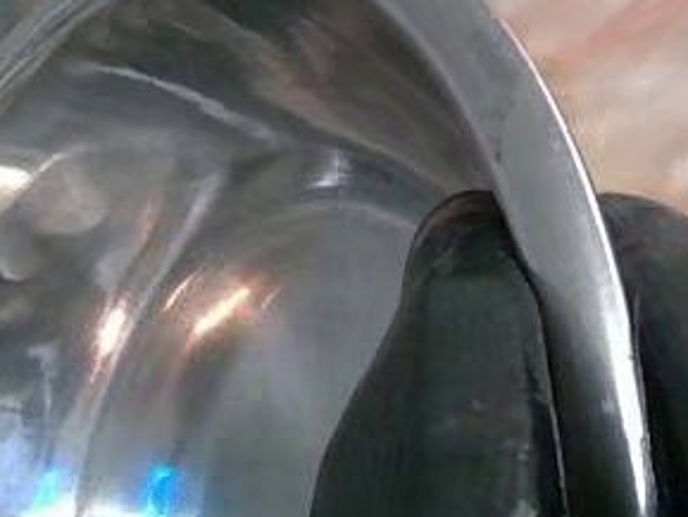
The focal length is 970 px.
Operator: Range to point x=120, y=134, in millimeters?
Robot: About 159 mm.
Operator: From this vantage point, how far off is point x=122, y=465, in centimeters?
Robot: About 17.0 cm.
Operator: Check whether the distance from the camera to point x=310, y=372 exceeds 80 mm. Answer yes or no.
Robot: Yes.
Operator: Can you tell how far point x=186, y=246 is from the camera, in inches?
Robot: About 6.6 in.
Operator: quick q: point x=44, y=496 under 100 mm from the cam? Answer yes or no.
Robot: No.
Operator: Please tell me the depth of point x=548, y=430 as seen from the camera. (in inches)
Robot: About 2.4 in.
